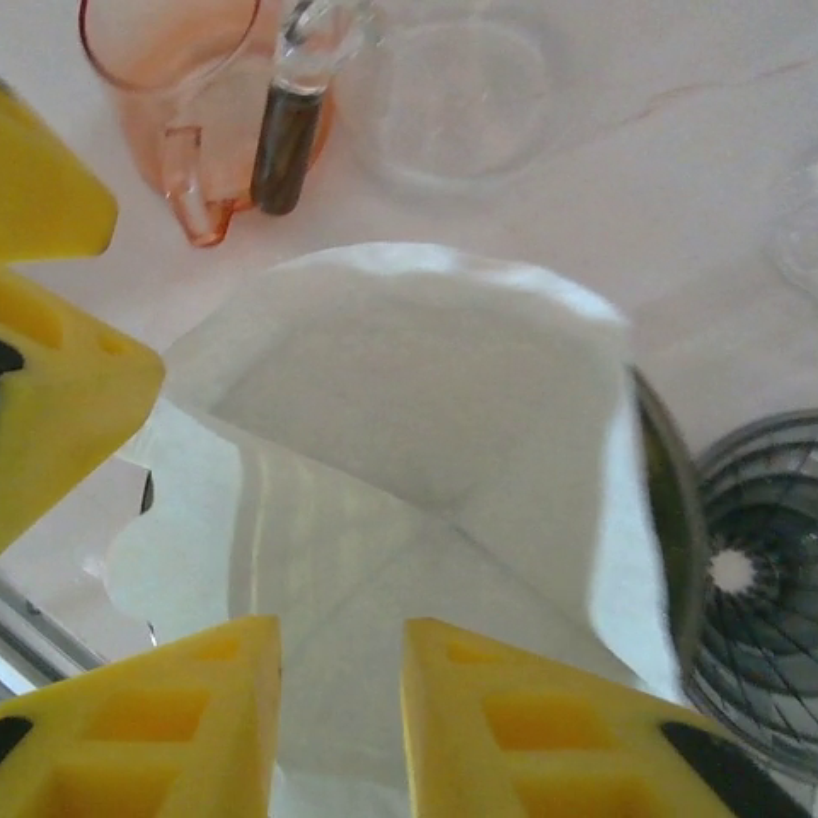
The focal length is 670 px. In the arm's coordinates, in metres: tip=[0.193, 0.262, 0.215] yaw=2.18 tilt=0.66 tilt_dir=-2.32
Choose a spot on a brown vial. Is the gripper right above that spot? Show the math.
Brown vial: at (285, 145)
Spot straight below the gripper: (416, 569)
Error right in the image ≈ -0.044 m
Error up in the image ≈ 0.161 m
Image right, in the arm's axes = (cos(yaw), sin(yaw)) = (cos(2.18), sin(2.18)) = (-0.572, 0.820)
Image up, in the arm's axes = (-sin(yaw), cos(yaw)) = (-0.820, -0.572)
Move = error right × image right + error up × image up = -0.044 × (-0.572, 0.820) + 0.161 × (-0.820, -0.572) = (-0.107, -0.128) m
New position = tip + move = (0.193, 0.262) + (-0.107, -0.128) = (0.086, 0.134) m
Length of the move = √((-0.107)² + (-0.128)²) = 0.167 m
Lined up (within 0.02 m)? 0.167 ≥ 0.02, so no
